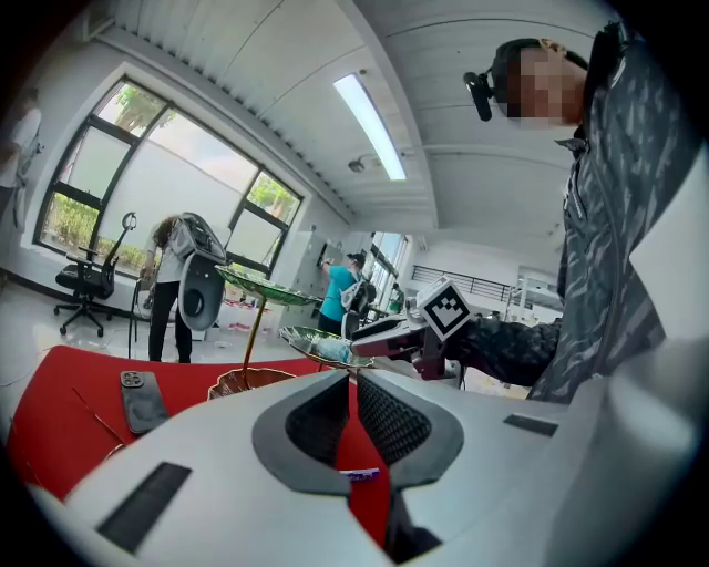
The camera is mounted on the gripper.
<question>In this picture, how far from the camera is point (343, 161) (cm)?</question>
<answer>215cm or so.</answer>
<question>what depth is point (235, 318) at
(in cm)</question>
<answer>I'd say 201cm.</answer>
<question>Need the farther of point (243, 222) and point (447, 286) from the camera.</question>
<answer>Point (243, 222).</answer>
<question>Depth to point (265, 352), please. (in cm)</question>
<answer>208cm or so.</answer>
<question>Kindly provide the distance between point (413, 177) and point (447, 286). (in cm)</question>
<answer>About 249cm apart.</answer>
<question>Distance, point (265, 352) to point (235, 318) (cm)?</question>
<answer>Close to 63cm.</answer>
